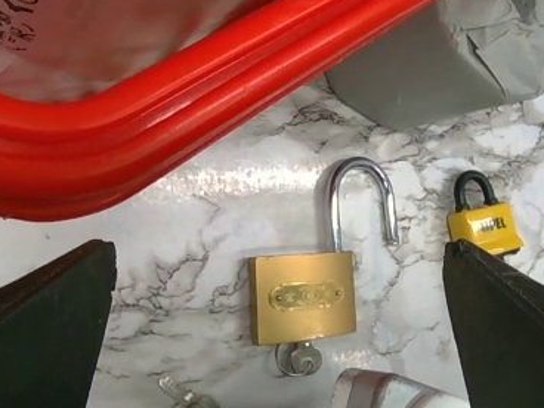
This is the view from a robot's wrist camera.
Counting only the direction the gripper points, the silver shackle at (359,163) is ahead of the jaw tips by 17.0cm.
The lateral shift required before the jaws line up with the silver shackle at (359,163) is 4.4cm right.
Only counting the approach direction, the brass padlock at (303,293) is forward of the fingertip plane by 8.4cm.
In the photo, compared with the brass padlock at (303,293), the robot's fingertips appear higher.
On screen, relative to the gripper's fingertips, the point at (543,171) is higher.
